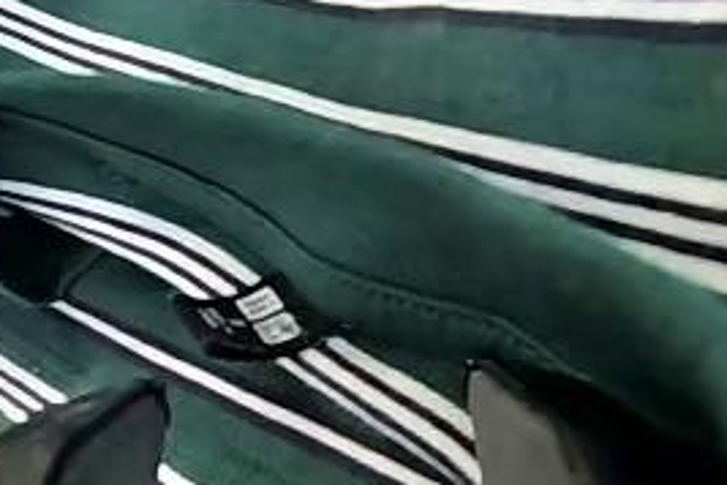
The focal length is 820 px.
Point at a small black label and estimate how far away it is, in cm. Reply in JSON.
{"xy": [260, 322], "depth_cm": 13.0}
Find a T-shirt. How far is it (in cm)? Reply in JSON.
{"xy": [325, 36], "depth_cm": 13.7}
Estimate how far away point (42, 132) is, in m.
0.144
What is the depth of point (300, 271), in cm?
11.9
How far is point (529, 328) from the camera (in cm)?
9.3
